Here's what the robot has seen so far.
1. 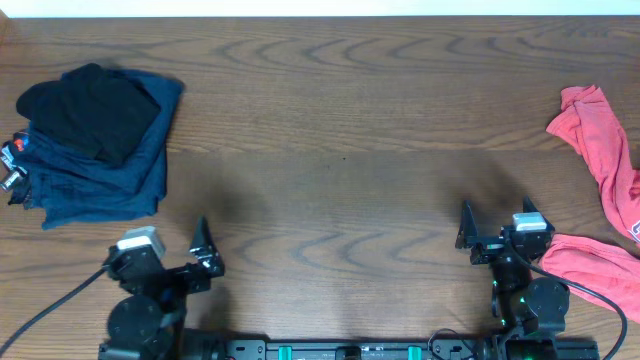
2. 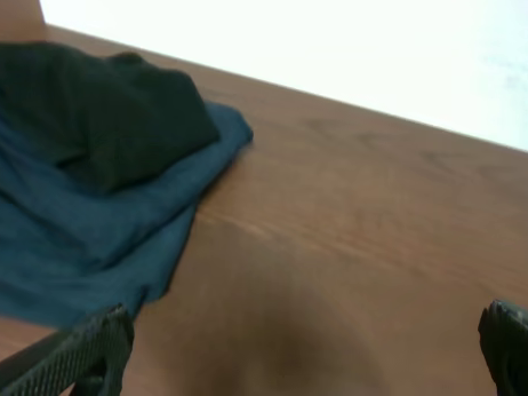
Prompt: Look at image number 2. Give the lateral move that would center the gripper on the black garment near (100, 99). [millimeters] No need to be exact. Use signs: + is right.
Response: -194

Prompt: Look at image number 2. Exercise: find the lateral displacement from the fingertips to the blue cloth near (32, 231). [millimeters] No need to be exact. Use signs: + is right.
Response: -237

